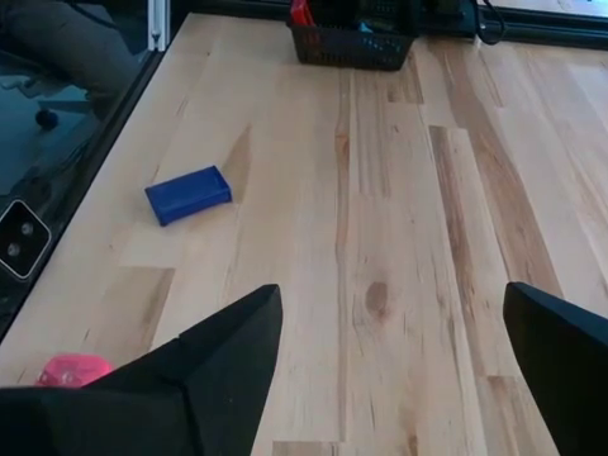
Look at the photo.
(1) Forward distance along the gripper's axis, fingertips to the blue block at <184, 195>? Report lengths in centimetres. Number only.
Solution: 23.2
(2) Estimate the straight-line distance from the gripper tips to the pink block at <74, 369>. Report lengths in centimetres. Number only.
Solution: 21.3
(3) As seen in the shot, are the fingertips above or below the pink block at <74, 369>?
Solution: above
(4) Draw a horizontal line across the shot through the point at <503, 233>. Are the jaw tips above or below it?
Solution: below
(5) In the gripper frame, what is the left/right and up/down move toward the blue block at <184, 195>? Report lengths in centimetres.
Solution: left: 16.0, down: 3.9
